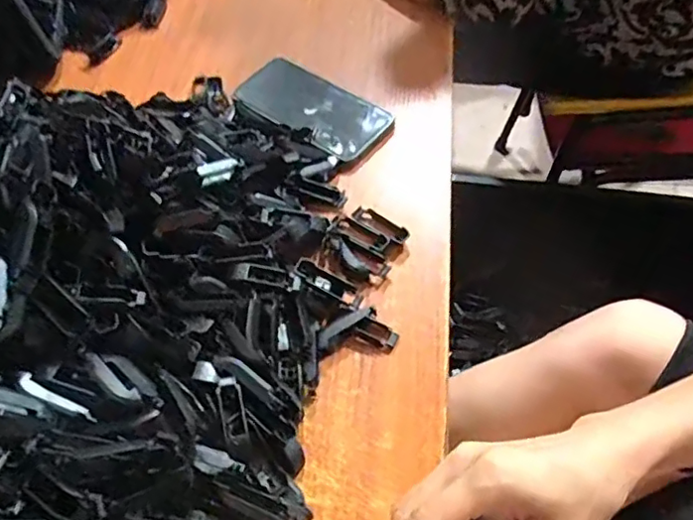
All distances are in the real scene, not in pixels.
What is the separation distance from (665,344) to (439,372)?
0.178 m

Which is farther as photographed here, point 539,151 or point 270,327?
point 539,151

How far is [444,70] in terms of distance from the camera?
1.967 feet

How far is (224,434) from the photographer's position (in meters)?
0.369

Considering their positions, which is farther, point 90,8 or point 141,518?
point 90,8

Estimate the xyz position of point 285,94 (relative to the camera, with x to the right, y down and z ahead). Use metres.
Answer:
(-0.062, -0.169, 0.598)

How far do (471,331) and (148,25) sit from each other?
24.74 inches

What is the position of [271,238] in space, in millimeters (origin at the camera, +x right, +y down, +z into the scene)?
(-59, -17, 464)

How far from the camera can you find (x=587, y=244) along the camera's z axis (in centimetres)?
93.9

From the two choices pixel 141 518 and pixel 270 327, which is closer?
pixel 141 518

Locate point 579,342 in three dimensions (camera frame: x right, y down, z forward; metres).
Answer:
(0.193, 0.069, 0.487)

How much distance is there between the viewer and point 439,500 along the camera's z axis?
27.5 cm

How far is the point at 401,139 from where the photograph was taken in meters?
0.561

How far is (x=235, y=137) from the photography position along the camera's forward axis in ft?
1.700

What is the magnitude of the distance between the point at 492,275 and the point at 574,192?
0.637 ft

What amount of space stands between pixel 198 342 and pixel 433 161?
27.2cm

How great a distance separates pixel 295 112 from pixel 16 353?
33.3 cm

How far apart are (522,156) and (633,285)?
44.7 cm

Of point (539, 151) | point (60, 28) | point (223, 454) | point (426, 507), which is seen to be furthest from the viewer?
point (539, 151)

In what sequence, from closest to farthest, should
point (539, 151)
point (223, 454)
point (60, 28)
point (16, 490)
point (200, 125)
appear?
point (16, 490) < point (223, 454) < point (200, 125) < point (60, 28) < point (539, 151)

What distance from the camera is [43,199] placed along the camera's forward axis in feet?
1.178

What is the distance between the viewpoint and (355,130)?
21.93 inches

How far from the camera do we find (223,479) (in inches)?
14.00
